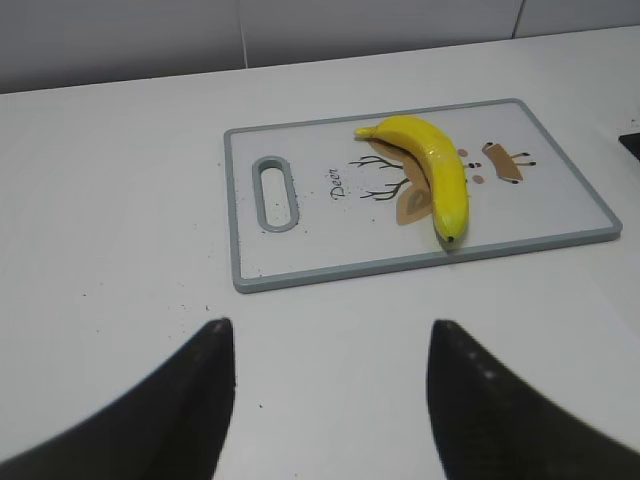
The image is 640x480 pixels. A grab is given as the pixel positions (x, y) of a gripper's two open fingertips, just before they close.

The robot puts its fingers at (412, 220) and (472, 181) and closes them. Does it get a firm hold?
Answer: Yes

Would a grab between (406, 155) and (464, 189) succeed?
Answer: No

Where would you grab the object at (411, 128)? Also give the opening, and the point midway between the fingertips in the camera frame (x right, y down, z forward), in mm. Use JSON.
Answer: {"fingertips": [[403, 181], [464, 161]], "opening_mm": 75, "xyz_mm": [116, -56, 511]}

